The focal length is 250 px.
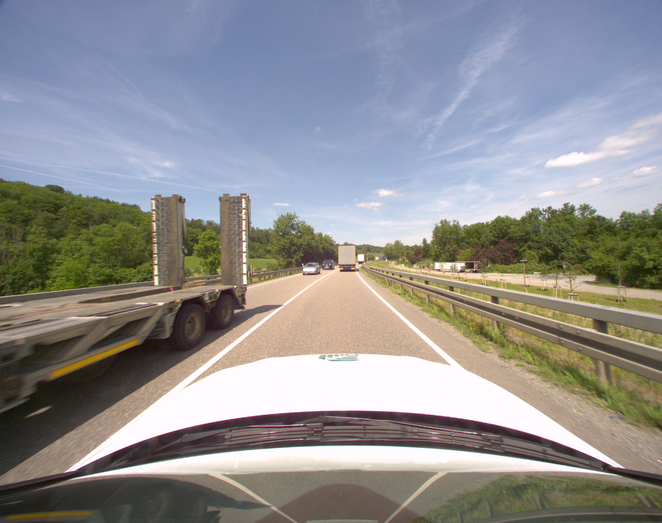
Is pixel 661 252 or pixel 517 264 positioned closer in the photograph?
pixel 661 252

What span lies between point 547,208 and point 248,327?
322 feet

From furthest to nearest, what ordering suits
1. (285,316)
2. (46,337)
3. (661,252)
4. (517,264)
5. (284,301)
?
1. (517,264)
2. (661,252)
3. (284,301)
4. (285,316)
5. (46,337)

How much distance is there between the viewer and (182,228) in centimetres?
774

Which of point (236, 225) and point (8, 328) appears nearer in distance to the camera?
point (8, 328)

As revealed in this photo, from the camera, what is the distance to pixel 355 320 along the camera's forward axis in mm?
6350

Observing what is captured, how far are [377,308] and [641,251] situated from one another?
49735mm

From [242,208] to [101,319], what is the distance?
538cm

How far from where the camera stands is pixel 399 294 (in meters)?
11.3

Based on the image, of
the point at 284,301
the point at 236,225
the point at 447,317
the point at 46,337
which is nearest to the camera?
the point at 46,337

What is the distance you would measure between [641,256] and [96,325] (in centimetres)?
5650

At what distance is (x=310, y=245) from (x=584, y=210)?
82338mm

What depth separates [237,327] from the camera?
19.3 ft

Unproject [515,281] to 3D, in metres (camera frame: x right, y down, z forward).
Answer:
(37.31, 4.31, 51.48)

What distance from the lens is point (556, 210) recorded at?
73862mm

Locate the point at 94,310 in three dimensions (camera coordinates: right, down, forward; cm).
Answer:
(-306, 63, 314)

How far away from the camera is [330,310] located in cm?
777

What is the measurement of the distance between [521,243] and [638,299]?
154 ft

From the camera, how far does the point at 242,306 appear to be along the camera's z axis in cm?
685

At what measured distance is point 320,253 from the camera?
71200 millimetres

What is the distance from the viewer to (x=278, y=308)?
8.34 meters

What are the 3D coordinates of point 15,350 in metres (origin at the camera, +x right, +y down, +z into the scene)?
(-2.63, 0.73, 2.04)

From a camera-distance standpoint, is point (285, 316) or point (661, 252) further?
point (661, 252)
